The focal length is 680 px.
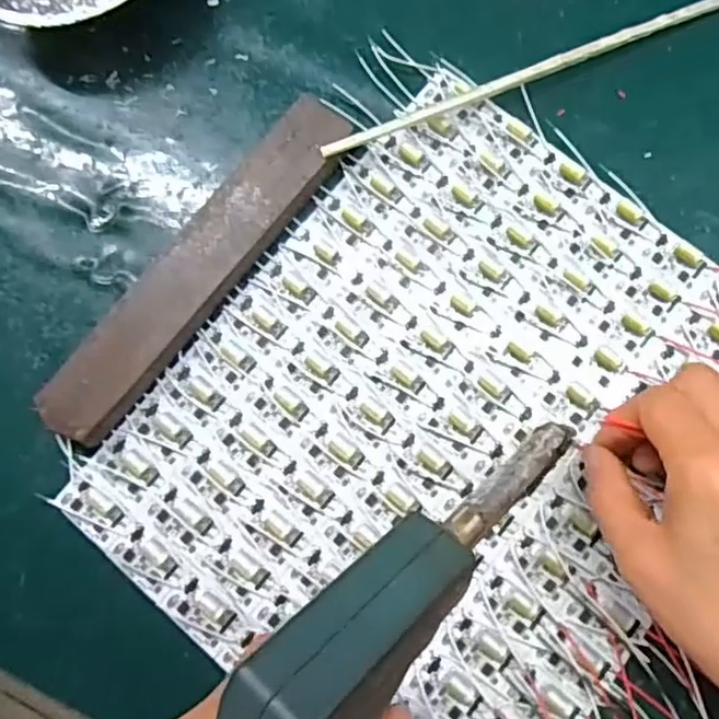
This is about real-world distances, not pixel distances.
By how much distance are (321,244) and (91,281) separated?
119 mm

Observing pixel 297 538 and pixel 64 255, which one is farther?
pixel 64 255

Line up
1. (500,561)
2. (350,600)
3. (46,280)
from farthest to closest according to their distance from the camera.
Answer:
(46,280) → (500,561) → (350,600)

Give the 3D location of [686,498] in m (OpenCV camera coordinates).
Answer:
(0.117, 0.049, 0.239)

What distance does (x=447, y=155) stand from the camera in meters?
0.341

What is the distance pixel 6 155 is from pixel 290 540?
0.823 ft

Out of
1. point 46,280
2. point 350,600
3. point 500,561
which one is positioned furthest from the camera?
point 46,280

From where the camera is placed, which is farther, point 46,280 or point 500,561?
point 46,280

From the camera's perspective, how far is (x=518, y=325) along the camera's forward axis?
32.6 cm

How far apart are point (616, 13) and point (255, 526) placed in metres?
0.322

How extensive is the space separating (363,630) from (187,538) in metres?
0.155

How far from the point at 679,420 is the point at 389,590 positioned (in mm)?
134

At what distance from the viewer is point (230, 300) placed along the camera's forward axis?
341 millimetres

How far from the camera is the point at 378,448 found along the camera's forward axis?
0.323m

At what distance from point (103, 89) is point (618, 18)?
0.924ft

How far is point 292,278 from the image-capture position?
33.6 centimetres

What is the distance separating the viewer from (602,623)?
30.1cm

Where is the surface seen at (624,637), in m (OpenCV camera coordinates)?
(0.115, 0.120, 0.296)

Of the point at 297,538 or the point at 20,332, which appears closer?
the point at 297,538

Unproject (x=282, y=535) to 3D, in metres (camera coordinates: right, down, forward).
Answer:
(-0.034, 0.080, 0.319)

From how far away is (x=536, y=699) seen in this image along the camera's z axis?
299 millimetres

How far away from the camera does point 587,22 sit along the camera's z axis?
0.346m

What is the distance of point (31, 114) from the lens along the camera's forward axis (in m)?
0.374
